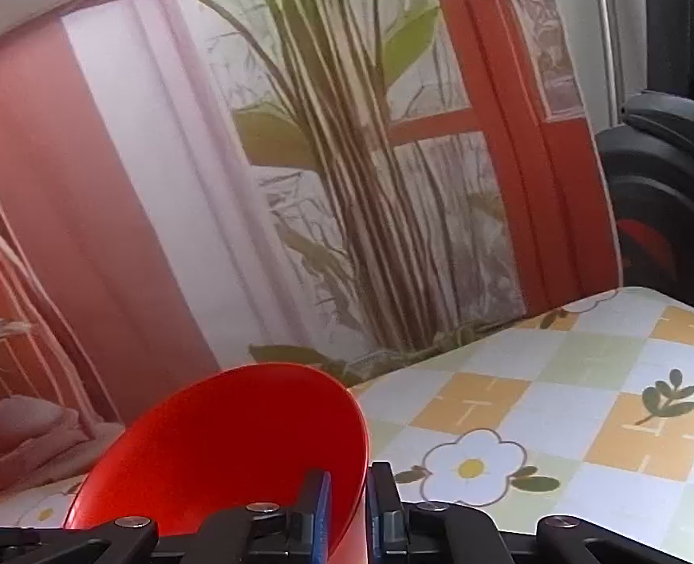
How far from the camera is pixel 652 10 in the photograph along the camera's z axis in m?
0.49

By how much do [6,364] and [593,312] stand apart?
50.2 centimetres

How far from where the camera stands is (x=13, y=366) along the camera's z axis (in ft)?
1.62

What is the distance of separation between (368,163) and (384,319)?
0.14m

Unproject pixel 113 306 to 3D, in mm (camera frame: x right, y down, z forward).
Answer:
(-205, 19, 499)

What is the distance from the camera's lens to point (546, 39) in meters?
0.48

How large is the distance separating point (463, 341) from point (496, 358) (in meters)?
0.17

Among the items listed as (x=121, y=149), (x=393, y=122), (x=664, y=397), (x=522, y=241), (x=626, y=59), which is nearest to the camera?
(x=664, y=397)

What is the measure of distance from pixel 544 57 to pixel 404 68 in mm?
129

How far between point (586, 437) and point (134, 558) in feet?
0.89

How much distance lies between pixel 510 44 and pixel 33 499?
55.0cm

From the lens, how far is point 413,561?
9.1 cm

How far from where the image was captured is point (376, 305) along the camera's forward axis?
21.40 inches

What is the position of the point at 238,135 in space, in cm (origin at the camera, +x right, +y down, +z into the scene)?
(-8.8, -12.0, 47.2)

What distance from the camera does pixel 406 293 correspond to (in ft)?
1.78

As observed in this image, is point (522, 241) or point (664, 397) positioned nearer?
point (664, 397)

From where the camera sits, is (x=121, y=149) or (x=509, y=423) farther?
(x=121, y=149)

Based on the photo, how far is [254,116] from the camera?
1.540ft

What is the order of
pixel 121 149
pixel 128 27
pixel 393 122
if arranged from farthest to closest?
pixel 393 122, pixel 121 149, pixel 128 27

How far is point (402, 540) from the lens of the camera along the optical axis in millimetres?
95

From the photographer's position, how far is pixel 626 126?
23.79 inches

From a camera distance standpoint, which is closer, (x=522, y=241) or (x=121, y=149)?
(x=121, y=149)

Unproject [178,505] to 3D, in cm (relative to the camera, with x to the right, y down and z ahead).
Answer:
(-6.0, 7.8, 19.4)
